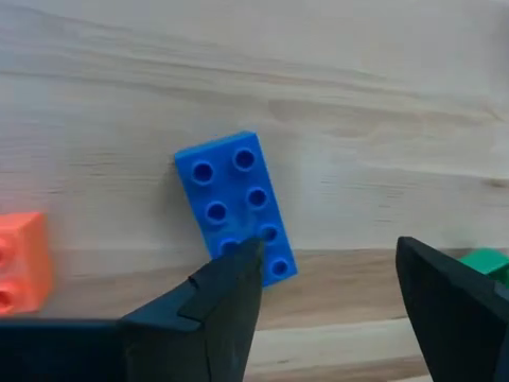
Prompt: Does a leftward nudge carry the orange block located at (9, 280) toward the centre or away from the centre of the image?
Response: away from the centre

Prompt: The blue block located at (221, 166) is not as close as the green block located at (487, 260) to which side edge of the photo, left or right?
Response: right

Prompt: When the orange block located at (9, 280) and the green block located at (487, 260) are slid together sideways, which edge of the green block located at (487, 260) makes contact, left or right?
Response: left

